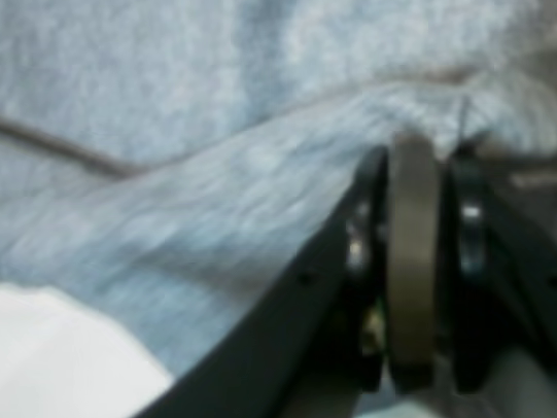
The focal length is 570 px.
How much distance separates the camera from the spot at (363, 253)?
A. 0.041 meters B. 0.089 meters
B
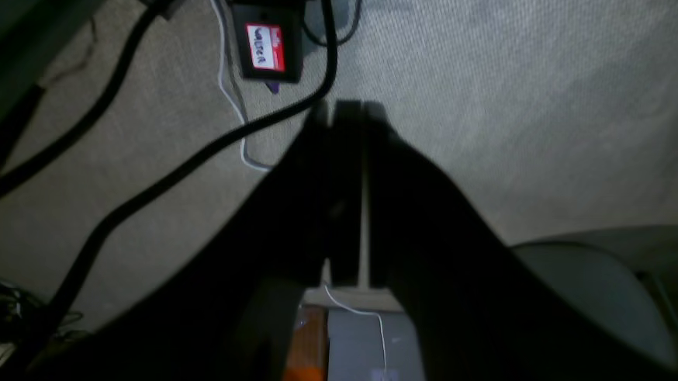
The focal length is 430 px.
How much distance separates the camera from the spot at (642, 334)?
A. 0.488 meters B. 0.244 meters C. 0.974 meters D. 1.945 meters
C
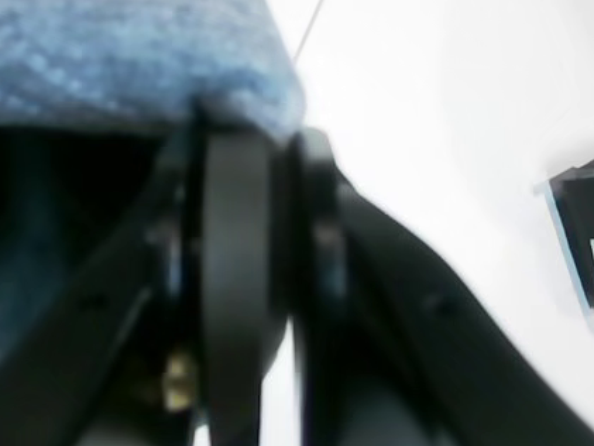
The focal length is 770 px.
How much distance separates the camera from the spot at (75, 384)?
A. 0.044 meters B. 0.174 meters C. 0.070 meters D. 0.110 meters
C
